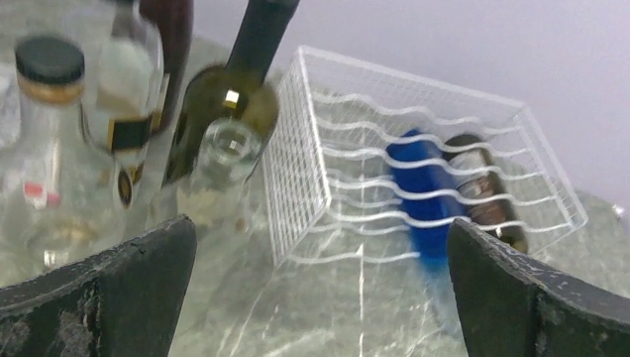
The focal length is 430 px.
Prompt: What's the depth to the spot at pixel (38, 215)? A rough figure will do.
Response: about 26 cm

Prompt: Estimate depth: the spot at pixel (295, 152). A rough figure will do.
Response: about 45 cm

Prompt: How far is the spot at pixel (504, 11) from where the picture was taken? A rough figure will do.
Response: about 58 cm

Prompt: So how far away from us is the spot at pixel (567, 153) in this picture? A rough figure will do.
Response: about 77 cm

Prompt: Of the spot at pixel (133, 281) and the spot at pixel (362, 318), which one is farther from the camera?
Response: the spot at pixel (362, 318)

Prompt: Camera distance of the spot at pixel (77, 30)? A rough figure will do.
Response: about 30 cm

